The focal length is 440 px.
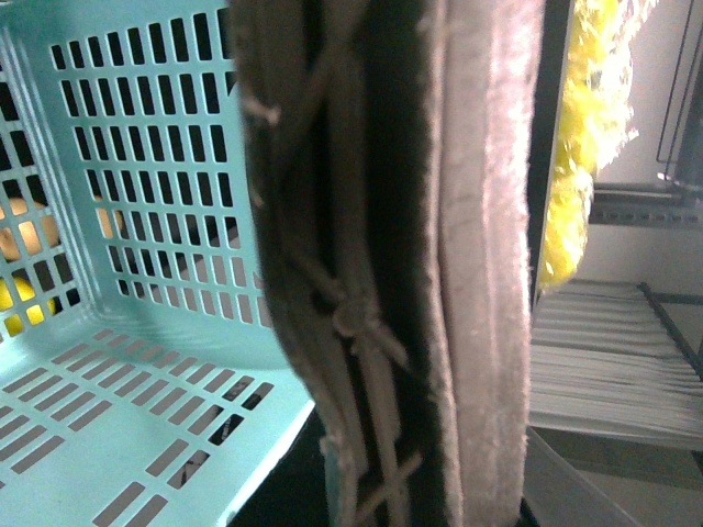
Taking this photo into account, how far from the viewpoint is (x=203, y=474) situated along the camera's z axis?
218 mm

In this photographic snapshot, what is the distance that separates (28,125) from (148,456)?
0.758ft

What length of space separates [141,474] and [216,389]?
65mm

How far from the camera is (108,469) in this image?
23.0cm

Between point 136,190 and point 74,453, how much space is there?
0.542 ft

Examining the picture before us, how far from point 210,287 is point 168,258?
3.6 centimetres

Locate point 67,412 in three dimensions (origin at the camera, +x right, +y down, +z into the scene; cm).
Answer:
(-17.5, 8.8, 26.8)

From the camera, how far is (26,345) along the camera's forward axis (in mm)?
309

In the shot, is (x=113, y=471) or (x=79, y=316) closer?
(x=113, y=471)

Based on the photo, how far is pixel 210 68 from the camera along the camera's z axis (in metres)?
0.245

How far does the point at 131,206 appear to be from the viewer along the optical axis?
0.304 meters

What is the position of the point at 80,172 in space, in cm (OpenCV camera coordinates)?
(-19.3, -6.9, 31.1)

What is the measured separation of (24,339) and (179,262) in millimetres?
119

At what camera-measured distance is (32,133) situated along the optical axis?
11.55 inches

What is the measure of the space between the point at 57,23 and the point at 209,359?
231 millimetres

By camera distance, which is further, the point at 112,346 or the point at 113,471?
the point at 112,346

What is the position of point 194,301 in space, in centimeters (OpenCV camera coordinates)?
(-12.0, 2.4, 33.6)

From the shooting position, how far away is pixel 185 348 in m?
0.314

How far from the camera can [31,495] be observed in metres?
0.220

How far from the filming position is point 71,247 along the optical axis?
327 millimetres
